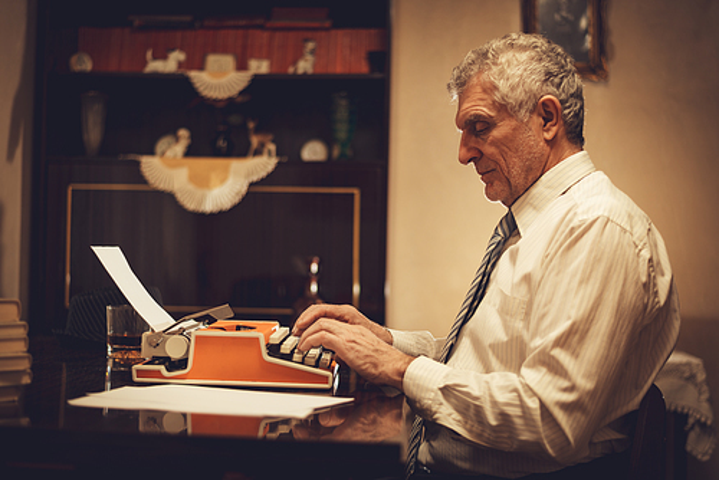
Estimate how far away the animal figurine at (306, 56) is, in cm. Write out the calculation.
Edges: (306, 39), (306, 74)
Actual size ≈ 18.4 cm
Size in the image = 74 - 39 = 35 px
Focal length ≈ 540 px
Depth = focal length · actual size / size in the image = 540 · 18.4 / 35 = 283.9 cm
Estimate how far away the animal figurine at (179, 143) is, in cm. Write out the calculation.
Edges: (186, 128), (167, 157)
Actual size ≈ 18.4 cm
Size in the image = √((186 - 167)² + (157 - 128)²) = 35 px
Depth = focal length · actual size / size in the image = 540 · 18.4 / 35 = 283.9 cm
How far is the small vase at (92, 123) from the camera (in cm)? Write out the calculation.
Edges: (93, 90), (93, 156)
Actual size ≈ 34.2 cm
Size in the image = 156 - 90 = 66 px
Depth = focal length · actual size / size in the image = 540 · 34.2 / 66 = 279.8 cm
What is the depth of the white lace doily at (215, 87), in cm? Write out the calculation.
Edges: (185, 74), (253, 74)
Actual size ≈ 34.5 cm
Size in the image = 253 - 185 = 68 px
Depth = focal length · actual size / size in the image = 540 · 34.5 / 68 = 274.0 cm
